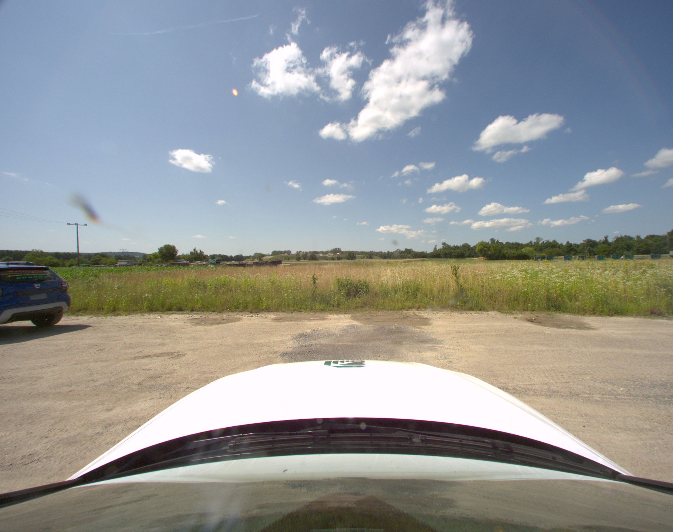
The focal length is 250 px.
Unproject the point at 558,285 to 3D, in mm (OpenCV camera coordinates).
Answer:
(7005, 674, 8118)

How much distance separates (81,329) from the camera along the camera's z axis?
245 inches

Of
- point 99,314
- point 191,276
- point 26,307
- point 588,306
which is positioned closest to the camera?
point 26,307

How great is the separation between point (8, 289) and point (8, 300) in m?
0.23

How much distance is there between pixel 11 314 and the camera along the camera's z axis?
5.36 m

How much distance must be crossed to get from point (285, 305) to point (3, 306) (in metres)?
6.19

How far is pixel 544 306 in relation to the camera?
7355 millimetres

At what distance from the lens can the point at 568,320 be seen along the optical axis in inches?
253

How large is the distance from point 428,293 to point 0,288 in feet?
35.1

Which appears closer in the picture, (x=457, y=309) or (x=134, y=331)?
(x=134, y=331)

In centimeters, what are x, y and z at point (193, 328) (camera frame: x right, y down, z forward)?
(-366, 156, 625)

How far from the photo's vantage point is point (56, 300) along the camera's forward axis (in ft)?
20.3

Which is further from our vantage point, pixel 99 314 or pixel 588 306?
pixel 99 314

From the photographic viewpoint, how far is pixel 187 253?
77660mm

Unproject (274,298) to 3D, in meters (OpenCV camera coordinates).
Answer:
(-2.29, 1.17, 8.68)

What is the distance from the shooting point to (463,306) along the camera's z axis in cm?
771

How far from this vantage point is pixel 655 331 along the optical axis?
5150 millimetres

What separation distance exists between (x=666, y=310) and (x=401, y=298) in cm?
711

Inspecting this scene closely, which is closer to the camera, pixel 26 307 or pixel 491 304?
pixel 26 307

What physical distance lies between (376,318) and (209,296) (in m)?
5.95

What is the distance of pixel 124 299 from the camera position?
879 cm

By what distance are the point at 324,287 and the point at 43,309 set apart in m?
7.65

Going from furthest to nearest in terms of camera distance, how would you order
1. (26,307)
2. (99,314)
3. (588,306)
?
(99,314)
(588,306)
(26,307)
